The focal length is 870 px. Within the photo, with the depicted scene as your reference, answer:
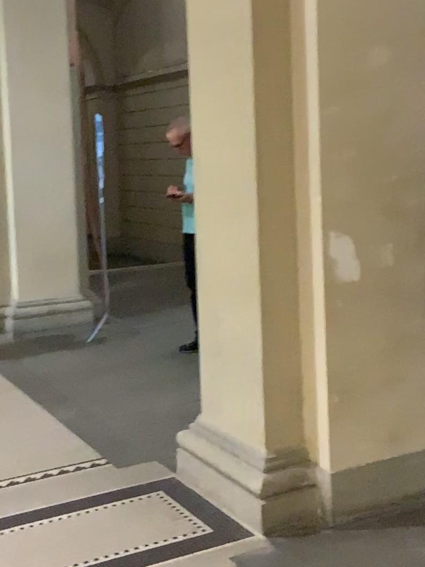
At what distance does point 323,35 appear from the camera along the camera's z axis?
10.8ft

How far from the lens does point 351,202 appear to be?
3422 mm

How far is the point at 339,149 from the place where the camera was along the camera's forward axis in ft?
11.1

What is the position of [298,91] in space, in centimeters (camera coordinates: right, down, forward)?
(34, -75, 339)

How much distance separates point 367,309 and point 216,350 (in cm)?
68

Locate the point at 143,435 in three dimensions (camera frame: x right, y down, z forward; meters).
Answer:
(-0.36, 0.79, 4.61)

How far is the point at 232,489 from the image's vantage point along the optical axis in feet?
12.1

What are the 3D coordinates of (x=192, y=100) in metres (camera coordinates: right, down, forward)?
(-0.09, -0.80, 3.76)

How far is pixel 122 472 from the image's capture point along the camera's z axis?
4.12 m

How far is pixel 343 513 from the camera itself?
11.6ft

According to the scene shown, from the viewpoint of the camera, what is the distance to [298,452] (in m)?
3.63

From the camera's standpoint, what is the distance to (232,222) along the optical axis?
3.56m

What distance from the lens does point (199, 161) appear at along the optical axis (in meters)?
3.69
